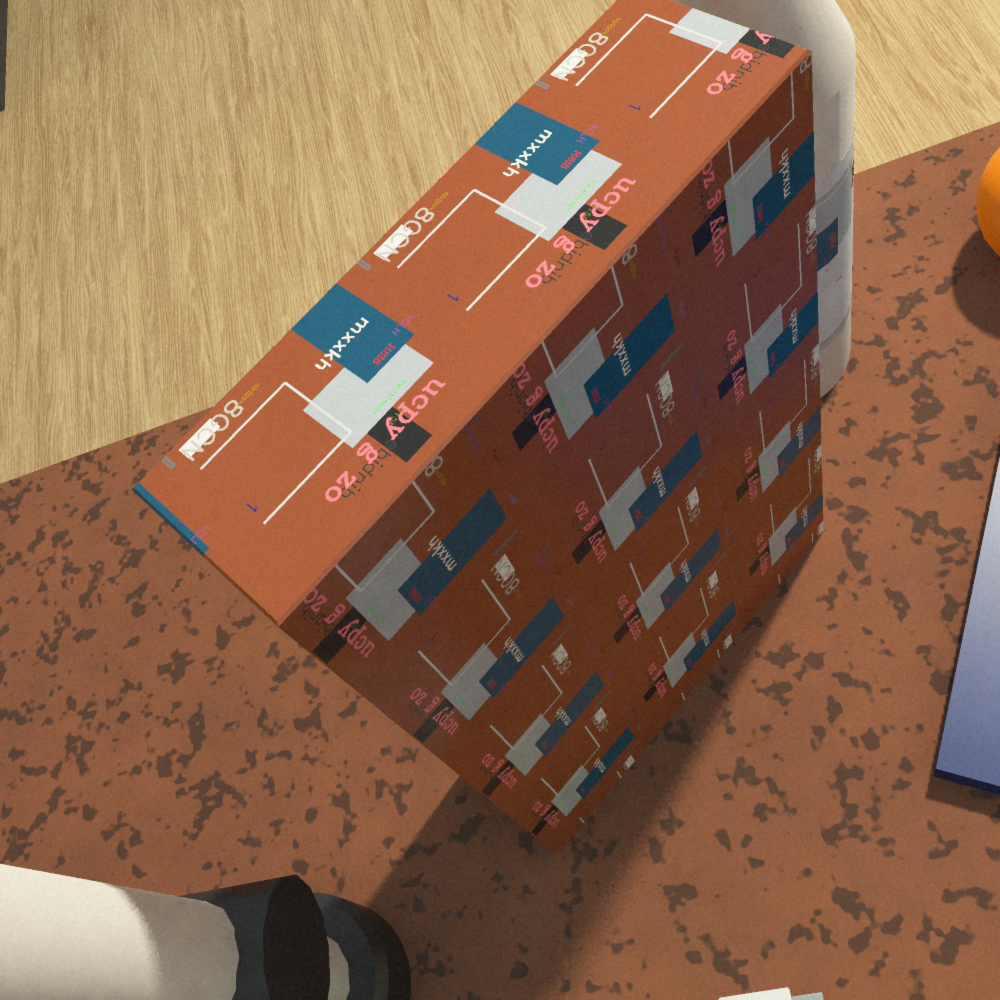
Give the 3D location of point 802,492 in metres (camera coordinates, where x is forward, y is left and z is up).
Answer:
(0.452, -0.126, 0.003)

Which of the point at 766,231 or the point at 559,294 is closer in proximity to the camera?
the point at 559,294

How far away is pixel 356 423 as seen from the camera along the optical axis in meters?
0.254

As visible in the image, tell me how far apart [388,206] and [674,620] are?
1269 millimetres

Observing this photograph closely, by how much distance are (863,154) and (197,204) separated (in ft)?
3.227

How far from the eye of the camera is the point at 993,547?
0.468 m

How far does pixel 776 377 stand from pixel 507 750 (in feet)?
0.509

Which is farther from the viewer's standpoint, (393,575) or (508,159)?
(508,159)

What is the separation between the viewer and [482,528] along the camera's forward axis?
27.6cm

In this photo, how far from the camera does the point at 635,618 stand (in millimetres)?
388

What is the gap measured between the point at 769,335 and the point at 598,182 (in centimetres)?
10.0

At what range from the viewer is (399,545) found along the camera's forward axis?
9.95 inches

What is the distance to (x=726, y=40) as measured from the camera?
27.9cm

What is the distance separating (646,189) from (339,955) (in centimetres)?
32.6

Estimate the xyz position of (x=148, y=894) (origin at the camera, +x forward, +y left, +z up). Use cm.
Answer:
(33.0, 10.7, -12.0)

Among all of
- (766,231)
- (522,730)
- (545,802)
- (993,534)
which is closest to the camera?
(766,231)

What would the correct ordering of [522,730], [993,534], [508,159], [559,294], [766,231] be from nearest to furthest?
[559,294]
[508,159]
[766,231]
[522,730]
[993,534]

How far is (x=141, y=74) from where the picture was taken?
188.8cm

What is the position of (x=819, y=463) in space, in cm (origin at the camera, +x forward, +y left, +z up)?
(44.9, -13.2, 1.5)

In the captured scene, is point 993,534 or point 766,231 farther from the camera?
point 993,534

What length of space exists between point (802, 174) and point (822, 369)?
0.751 feet

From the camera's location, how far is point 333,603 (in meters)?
0.245

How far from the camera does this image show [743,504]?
408 mm
